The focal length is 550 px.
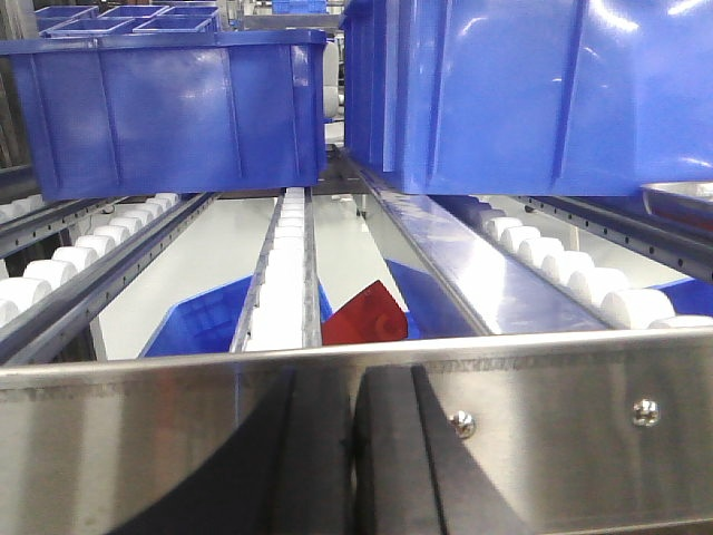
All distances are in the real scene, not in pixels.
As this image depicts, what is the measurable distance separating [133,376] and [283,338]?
3.19 inches

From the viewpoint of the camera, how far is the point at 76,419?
0.151 meters

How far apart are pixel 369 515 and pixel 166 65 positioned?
595mm

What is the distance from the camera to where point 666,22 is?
40.5cm

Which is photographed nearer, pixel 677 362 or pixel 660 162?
pixel 677 362

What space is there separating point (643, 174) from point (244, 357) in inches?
15.89

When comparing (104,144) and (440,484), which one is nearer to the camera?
(440,484)

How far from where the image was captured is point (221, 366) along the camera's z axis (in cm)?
15.3

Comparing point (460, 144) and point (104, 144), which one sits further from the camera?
point (104, 144)

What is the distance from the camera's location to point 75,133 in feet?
1.995

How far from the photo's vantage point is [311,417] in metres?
0.087

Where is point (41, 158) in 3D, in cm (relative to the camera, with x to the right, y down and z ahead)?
(-33.4, -9.3, 61.3)

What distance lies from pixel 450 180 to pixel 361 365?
312mm

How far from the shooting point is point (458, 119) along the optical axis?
424 millimetres

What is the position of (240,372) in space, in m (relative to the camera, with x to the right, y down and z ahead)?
(-0.029, 0.036, 0.154)

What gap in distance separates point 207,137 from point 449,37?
0.321m

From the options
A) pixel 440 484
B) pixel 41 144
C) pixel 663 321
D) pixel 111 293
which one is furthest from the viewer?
pixel 41 144

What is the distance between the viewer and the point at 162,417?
0.507ft

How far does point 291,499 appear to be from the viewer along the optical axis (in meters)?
0.070

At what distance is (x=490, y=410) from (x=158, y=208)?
518 millimetres

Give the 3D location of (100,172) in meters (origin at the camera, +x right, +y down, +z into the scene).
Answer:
(-0.275, -0.081, 0.628)

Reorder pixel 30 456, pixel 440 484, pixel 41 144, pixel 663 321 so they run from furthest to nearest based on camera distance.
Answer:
1. pixel 41 144
2. pixel 663 321
3. pixel 30 456
4. pixel 440 484

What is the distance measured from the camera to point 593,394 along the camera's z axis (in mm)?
160
